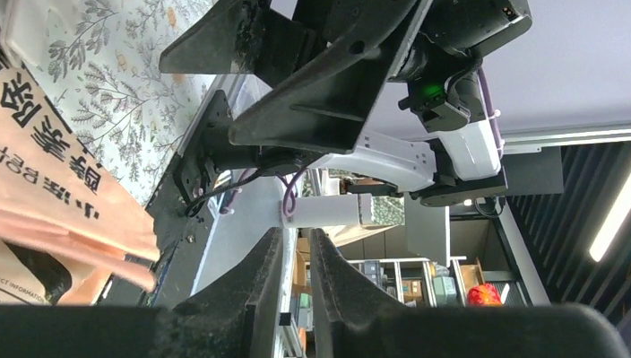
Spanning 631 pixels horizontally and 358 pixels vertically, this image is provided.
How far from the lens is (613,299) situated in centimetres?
325.0

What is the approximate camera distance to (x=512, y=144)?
86.1 cm

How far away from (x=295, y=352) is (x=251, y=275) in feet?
3.031

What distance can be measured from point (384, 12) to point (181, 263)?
32.7 centimetres

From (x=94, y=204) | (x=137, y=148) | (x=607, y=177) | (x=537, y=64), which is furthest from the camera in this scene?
(x=607, y=177)

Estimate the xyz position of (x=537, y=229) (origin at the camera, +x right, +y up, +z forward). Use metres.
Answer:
(2.325, -0.528, 4.093)

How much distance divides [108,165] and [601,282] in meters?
4.119

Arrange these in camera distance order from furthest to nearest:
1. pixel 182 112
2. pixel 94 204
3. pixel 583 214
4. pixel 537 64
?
pixel 583 214 > pixel 537 64 > pixel 182 112 > pixel 94 204

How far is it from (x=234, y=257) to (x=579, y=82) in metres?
0.725

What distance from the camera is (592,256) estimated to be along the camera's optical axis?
3396 millimetres

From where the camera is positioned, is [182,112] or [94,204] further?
[182,112]

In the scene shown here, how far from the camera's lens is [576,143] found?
0.840 metres

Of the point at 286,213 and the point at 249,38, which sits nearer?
the point at 249,38

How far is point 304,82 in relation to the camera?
202 millimetres

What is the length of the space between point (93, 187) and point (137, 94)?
155mm

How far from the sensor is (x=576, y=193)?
11.574ft

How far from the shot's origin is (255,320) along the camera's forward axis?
0.064m

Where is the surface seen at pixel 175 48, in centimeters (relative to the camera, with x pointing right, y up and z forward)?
(-8.9, 8.2, 24.1)

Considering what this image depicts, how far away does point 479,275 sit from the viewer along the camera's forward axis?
4155 mm

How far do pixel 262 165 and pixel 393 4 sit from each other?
0.295 meters

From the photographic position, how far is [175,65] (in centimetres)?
24.7

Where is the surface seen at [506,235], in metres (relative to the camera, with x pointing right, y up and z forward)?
(2.067, -0.612, 4.215)

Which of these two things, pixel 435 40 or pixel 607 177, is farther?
pixel 607 177
